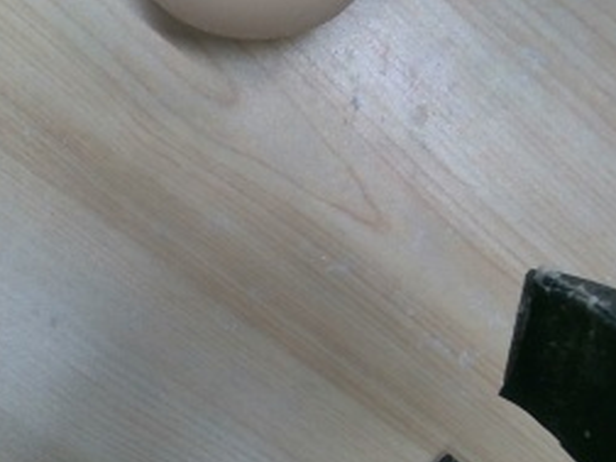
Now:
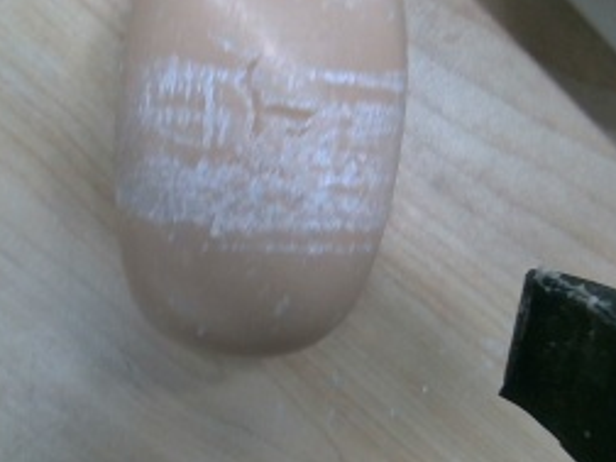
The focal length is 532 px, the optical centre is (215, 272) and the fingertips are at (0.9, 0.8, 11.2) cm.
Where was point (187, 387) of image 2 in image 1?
[196, 111]
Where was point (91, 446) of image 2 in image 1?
[97, 186]
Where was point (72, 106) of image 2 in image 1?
out of view
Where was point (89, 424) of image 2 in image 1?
[92, 158]
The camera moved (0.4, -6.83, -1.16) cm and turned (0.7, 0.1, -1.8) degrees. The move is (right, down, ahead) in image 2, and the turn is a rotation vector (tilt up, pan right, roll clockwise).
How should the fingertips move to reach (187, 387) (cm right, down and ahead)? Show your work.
In image 1: (196, 111)
Lens distortion: small
Corrected for the turn = (196, 111) rotated by (-0.7, -0.1, 1.8) degrees = (200, 118)
Shift in y = 118 − 387 = -269 px
Pixels from centre = 118 − 272 = -154 px
Depth = (focal length × move down − pixels from centre × move ahead) ÷ shift = (532 × (-6.83) − (-154) × (-1.16)) ÷ (-269) = (-3633.56 − 178.64) ÷ (-269) = -3812.2 ÷ (-269) = 14.2 cm
Right of the camera = (x − centre x) × depth ÷ focal length = (187 − 215) × 14.2 ÷ 532 = -0.7 cm
Down from the camera = (y − centre y) × depth ÷ focal length = (387 − 272) × 14.2 ÷ 532 = 3.1 cm
From the fingertips = (right, down, depth) − fingertips = (-0.7, 3.1, 14.2) − (0.9, 0.8, 11.2) = (-1.6, 2.3, 3.0) cm
If I closed now, would that point be between the fingertips? no
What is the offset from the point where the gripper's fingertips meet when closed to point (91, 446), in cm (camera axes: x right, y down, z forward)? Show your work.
In image 1: (97, 186)
Lens distortion: small
Corrected for the turn = (97, 186) rotated by (-0.7, -0.1, 1.8) degrees = (99, 189)
Shift in y = 189 − 446 = -257 px
Pixels from centre = 189 − 272 = -83 px
Depth = (focal length × move down − pixels from centre × move ahead) ÷ shift = (532 × (-6.83) − (-83) × (-1.16)) ÷ (-257) = (-3633.56 − 96.28) ÷ (-257) = -3729.84 ÷ (-257) = 14.5 cm
Right of the camera = (x − centre x) × depth ÷ focal length = (91 − 215) × 14.5 ÷ 532 = -3.4 cm
Down from the camera = (y − centre y) × depth ÷ focal length = (446 − 272) × 14.5 ÷ 532 = 4.7 cm
From the fingertips = (right, down, depth) − fingertips = (-3.4, 4.7, 14.5) − (0.9, 0.8, 11.2) = (-4.3, 3.9, 3.3) cm
If I closed now, would that point be between the fingertips? no
